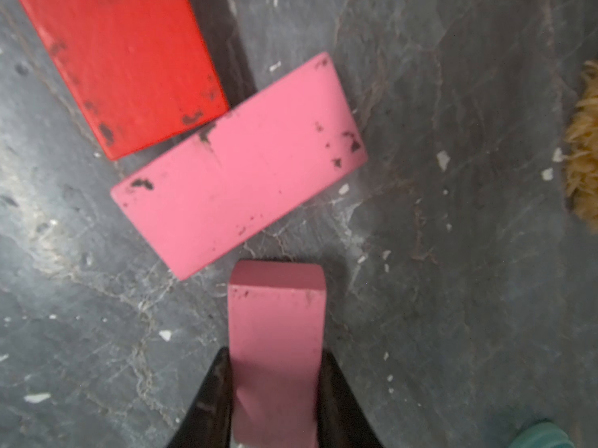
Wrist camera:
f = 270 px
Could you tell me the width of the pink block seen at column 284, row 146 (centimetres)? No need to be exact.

3 cm.

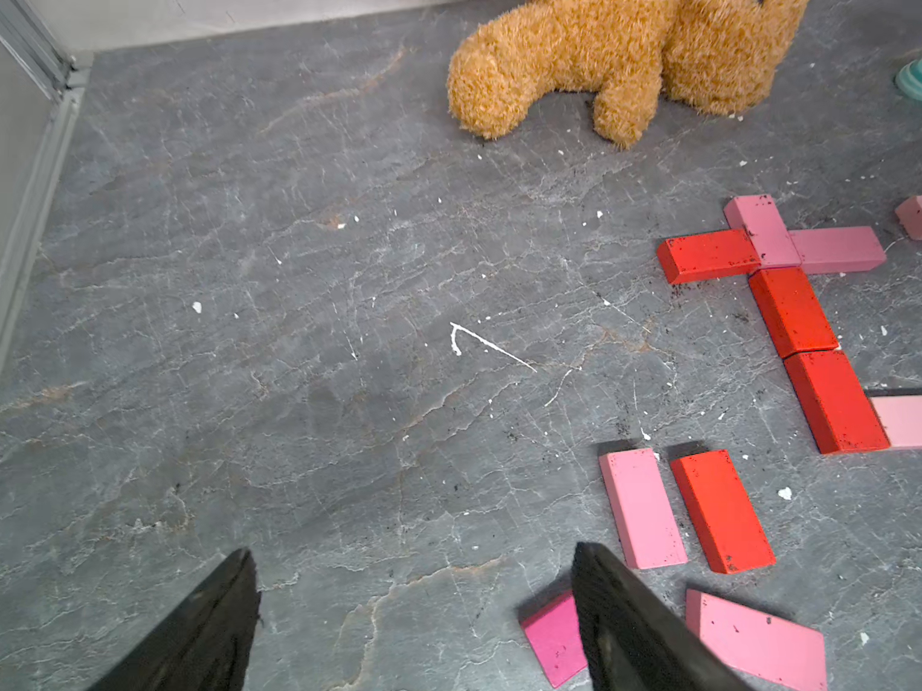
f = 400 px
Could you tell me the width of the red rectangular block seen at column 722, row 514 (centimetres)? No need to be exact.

3 cm.

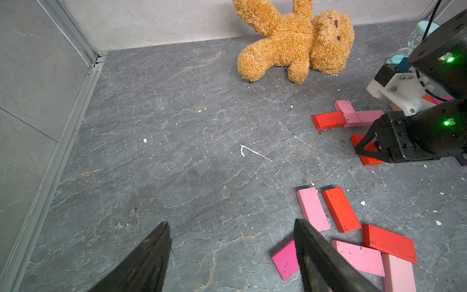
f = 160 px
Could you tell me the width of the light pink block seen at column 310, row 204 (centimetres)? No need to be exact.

3 cm.

